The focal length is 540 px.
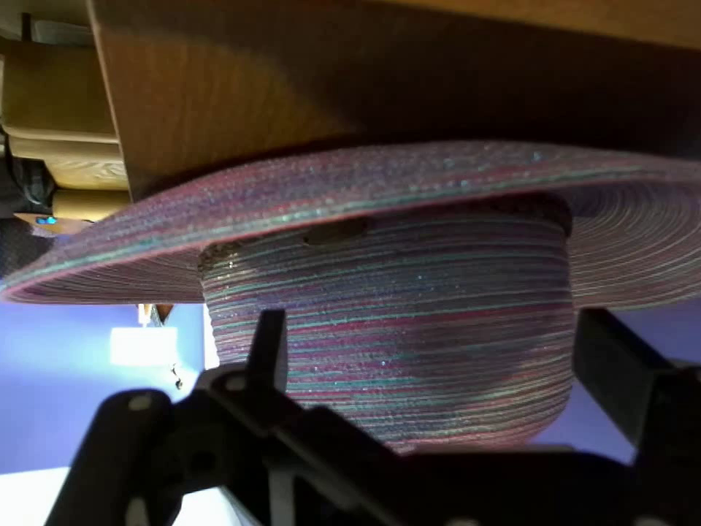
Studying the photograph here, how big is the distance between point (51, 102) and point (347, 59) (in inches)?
98.03

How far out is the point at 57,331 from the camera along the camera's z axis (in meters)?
4.090

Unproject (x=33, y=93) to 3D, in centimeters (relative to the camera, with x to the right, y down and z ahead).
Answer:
(-131.2, -70.1, 217.8)

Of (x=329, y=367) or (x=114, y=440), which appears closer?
(x=114, y=440)

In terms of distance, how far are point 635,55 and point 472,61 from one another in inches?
1.59

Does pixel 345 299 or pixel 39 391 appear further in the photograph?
pixel 39 391

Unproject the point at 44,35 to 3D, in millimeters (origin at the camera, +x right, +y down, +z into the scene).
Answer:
(-1340, -998, 2308)

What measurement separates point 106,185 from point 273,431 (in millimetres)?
3068

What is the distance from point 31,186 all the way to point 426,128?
3.569 m

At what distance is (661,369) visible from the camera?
12.6cm

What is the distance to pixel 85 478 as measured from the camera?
0.085 m

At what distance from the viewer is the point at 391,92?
14.1 cm

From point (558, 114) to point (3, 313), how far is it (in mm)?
4804

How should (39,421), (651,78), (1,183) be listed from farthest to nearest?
(39,421) → (1,183) → (651,78)

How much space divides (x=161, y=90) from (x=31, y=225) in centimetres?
431.8

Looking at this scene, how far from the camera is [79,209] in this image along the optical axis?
116.53 inches

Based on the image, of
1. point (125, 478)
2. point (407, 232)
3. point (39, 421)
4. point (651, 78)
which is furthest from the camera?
point (39, 421)

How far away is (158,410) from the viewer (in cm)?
10.3

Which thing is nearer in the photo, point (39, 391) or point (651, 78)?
point (651, 78)

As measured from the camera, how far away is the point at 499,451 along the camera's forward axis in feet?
0.317

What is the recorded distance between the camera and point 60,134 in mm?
2190

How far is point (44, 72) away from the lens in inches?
86.52

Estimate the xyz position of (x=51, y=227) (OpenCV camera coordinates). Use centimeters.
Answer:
(-211.5, -25.0, 371.3)
